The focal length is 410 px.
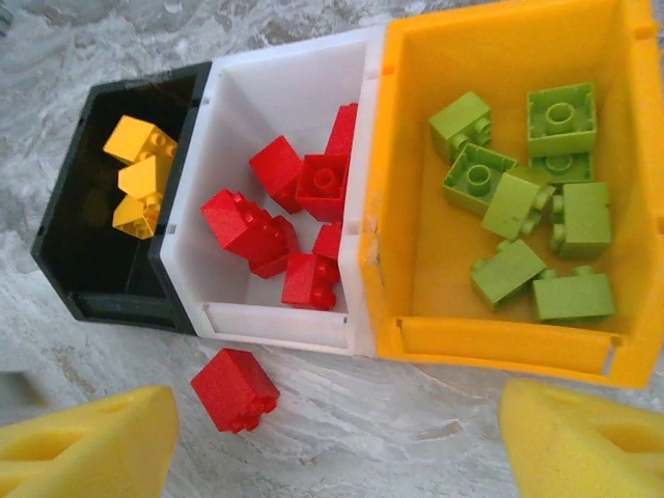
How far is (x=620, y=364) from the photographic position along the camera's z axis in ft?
0.547

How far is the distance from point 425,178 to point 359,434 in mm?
164

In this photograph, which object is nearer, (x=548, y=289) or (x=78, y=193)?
(x=548, y=289)

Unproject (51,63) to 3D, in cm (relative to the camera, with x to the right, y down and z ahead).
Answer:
(-36.6, -24.1, 52.0)

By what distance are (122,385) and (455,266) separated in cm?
26.5

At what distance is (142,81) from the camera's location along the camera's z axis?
0.295m

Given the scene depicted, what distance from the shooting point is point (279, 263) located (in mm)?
269

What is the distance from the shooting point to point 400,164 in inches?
8.51

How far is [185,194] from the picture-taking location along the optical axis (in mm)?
241

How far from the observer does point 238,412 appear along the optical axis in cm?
23.6

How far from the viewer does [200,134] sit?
253 mm

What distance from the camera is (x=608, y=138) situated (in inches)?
7.89

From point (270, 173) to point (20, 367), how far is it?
0.979ft

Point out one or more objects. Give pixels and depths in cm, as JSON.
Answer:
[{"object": "black bin", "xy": [78, 259], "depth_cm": 29.7}, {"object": "orange-yellow bin", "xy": [498, 342], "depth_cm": 18.5}, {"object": "white bin", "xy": [275, 322], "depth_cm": 23.2}]

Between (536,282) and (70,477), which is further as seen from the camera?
(536,282)

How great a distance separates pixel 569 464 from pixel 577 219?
161 millimetres

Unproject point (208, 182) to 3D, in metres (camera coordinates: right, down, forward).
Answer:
(-0.079, -0.042, 0.254)

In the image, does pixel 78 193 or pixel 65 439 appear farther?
pixel 78 193
